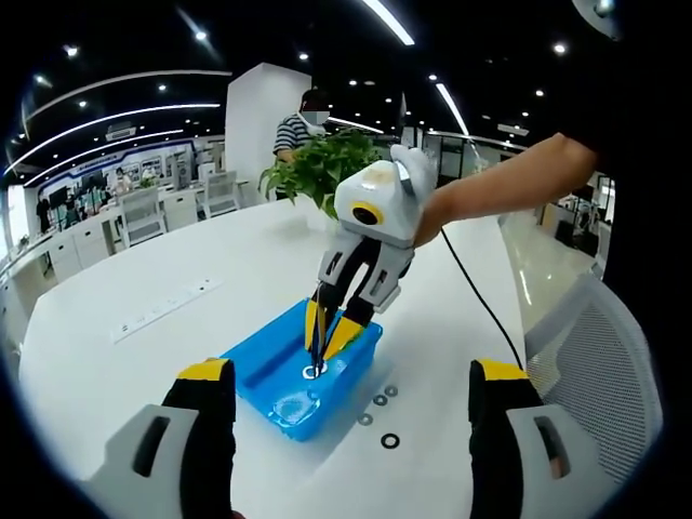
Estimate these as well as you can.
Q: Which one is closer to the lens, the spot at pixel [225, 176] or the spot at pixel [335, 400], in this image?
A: The spot at pixel [335, 400] is in front.
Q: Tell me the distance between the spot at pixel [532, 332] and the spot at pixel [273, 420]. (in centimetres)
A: That's roughly 41 centimetres.
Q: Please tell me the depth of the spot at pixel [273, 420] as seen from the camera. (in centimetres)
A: 15 centimetres or so.
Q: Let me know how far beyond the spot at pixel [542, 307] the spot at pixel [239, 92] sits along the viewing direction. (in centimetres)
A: Something like 89 centimetres.
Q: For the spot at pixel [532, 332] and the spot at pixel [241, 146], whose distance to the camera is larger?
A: That would be the spot at pixel [241, 146].
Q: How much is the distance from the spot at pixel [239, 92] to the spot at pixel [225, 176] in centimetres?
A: 163 centimetres
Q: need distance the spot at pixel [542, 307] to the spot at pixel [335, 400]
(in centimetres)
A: Estimated: 242 centimetres.
